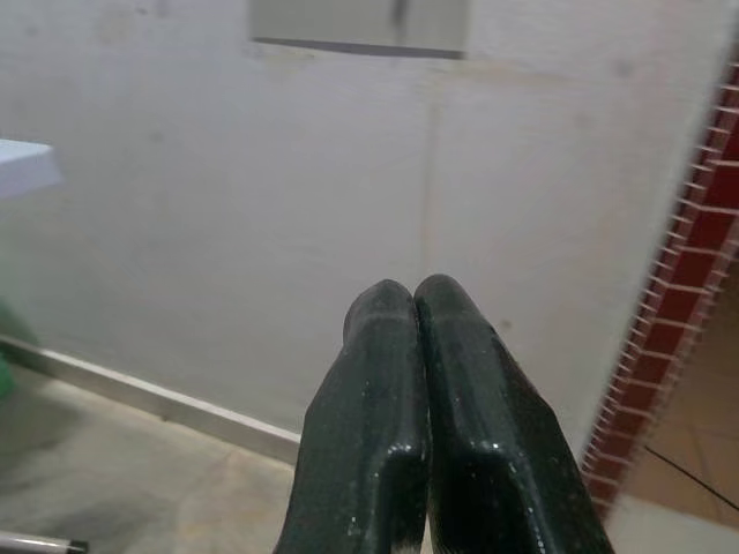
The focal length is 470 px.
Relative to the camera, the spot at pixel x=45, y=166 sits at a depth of 0.556 m.
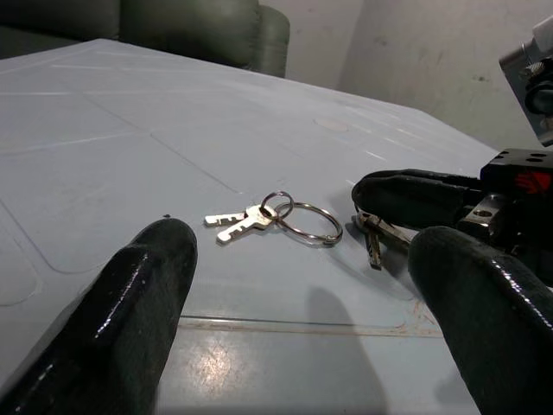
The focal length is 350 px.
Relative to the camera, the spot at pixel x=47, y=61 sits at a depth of 0.406 m.
